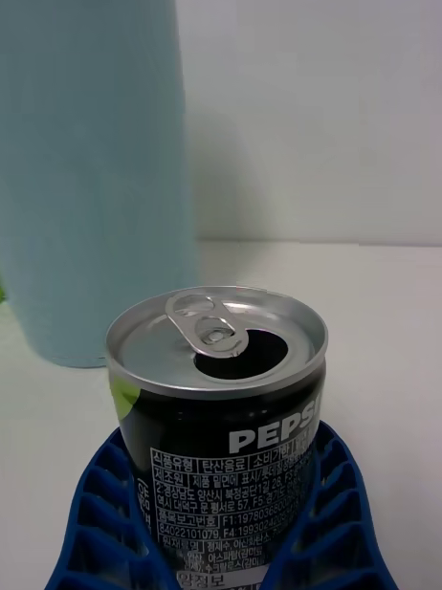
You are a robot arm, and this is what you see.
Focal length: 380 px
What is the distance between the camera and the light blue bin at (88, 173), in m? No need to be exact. ~0.20 metres
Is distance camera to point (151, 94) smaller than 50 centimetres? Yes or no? yes
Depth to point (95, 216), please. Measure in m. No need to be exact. ~0.21 metres
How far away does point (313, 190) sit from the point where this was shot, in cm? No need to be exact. ~38 centimetres
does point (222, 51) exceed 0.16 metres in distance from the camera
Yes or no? yes
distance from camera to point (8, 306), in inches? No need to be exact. ~14 inches
